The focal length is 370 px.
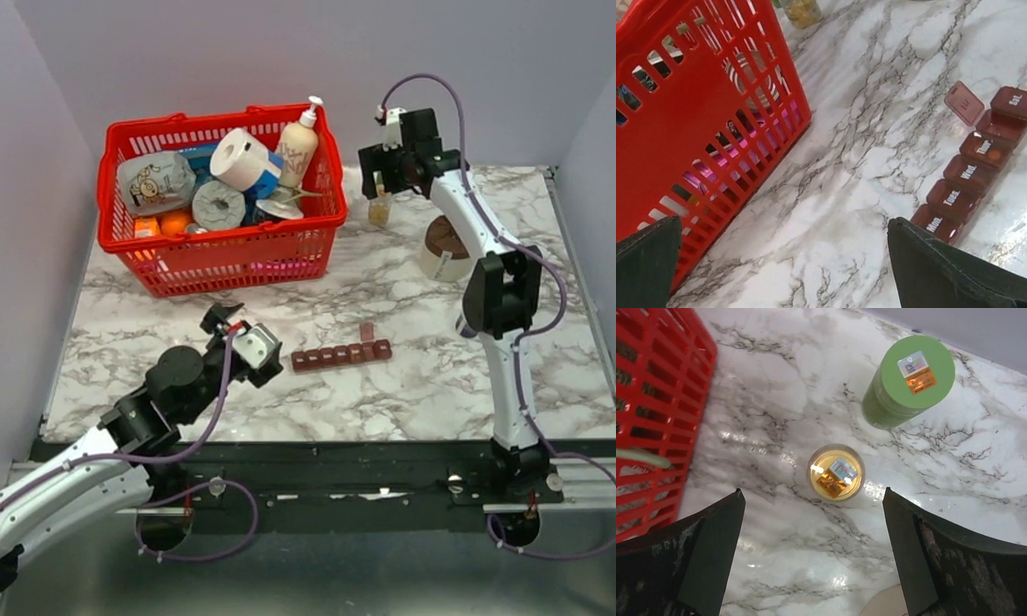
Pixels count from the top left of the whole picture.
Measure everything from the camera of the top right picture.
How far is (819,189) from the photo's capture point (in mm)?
403

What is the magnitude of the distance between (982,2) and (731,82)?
0.333m

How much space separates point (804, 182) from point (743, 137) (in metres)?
0.088

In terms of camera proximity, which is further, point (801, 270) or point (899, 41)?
point (899, 41)

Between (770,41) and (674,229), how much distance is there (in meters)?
0.247

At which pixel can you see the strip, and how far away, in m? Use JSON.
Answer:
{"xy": [975, 169], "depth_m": 0.329}

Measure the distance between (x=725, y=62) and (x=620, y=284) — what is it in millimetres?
259

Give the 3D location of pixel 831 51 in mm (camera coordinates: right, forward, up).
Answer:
(13, 523, 141)

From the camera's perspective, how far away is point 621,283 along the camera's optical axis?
9.5 centimetres

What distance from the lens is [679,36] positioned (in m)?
0.270

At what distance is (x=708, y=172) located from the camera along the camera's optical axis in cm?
35.9

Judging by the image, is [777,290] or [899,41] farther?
[899,41]

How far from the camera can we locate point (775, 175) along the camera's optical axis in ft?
1.429

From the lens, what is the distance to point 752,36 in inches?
12.84

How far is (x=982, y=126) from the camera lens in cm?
35.2

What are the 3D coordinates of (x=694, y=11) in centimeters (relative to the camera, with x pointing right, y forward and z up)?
(-9.6, 27.7, 10.7)

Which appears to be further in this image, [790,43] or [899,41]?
[790,43]

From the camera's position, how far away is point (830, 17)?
1.865 ft
